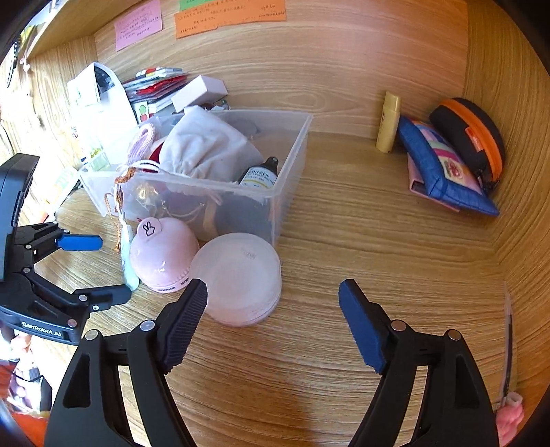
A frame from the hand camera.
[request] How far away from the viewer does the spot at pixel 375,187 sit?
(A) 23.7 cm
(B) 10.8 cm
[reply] A
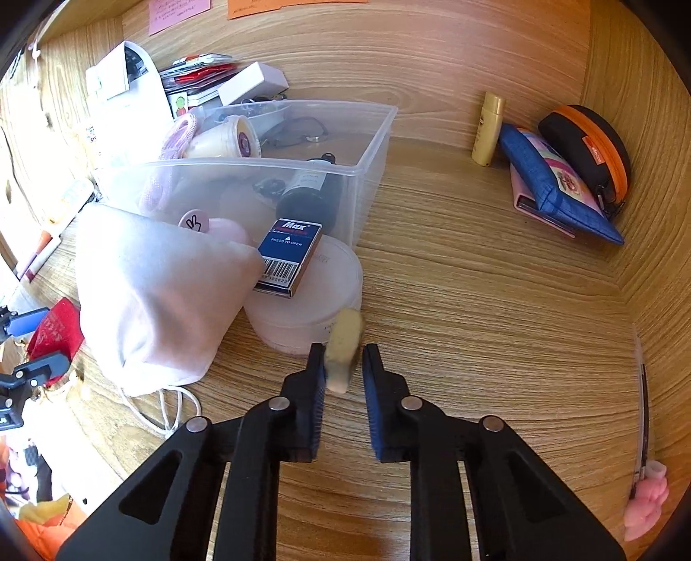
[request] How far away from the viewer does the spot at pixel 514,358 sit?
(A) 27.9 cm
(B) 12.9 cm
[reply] B
